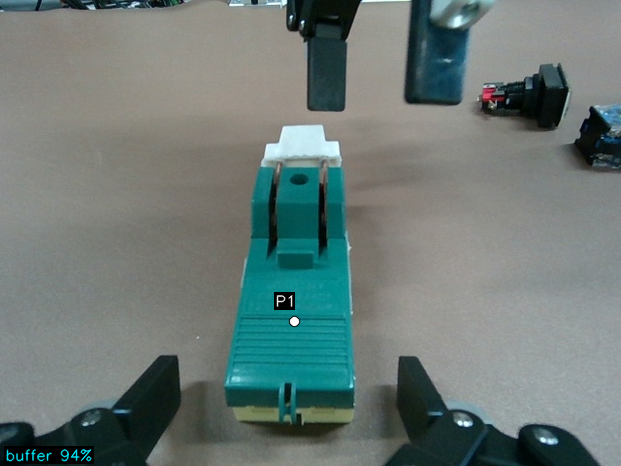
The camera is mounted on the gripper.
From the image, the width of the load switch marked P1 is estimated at 44 millimetres.
